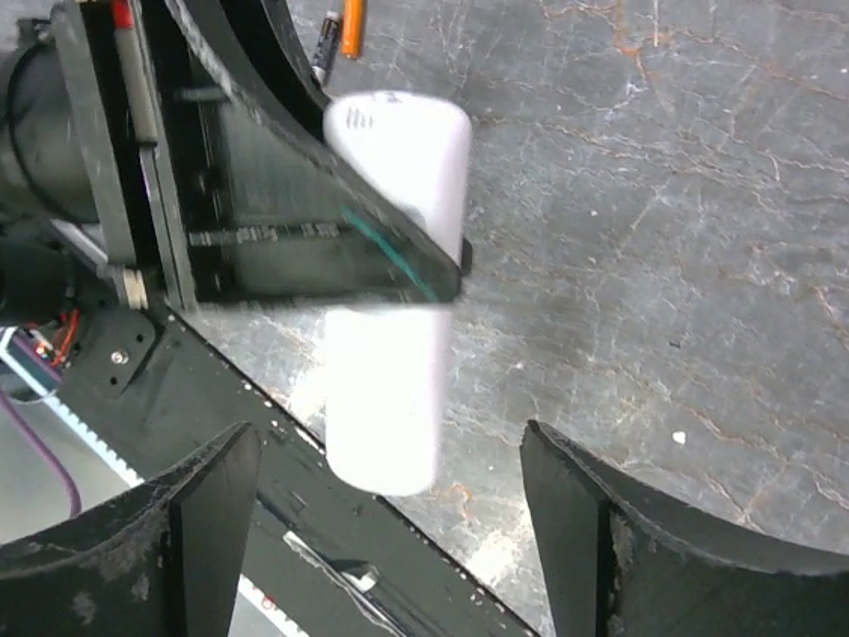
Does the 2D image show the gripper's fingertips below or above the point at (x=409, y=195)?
below
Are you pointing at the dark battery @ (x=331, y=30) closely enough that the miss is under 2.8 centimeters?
no
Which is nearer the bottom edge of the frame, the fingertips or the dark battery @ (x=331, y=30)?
the fingertips
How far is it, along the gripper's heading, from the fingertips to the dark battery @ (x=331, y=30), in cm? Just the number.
30.1
